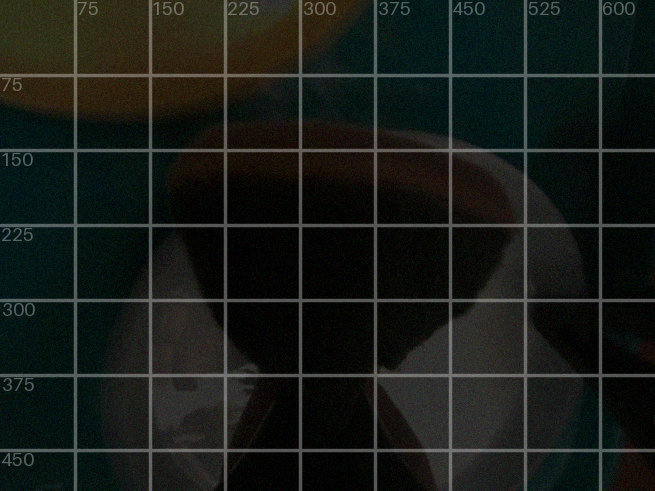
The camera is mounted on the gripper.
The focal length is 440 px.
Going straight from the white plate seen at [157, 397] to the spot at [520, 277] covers 15.0 cm.
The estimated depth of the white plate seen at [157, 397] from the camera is 16.2 cm.
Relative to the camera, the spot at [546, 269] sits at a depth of 17.8 cm.
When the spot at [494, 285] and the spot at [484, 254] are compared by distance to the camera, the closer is the spot at [484, 254].
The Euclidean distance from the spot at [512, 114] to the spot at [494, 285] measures 6.8 cm.
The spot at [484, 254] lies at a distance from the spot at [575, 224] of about 13.7 cm.
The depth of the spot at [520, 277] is 18.3 cm.
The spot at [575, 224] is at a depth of 19.0 cm.
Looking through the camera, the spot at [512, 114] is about 16.9 cm away.
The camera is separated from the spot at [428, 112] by 16.0 cm.
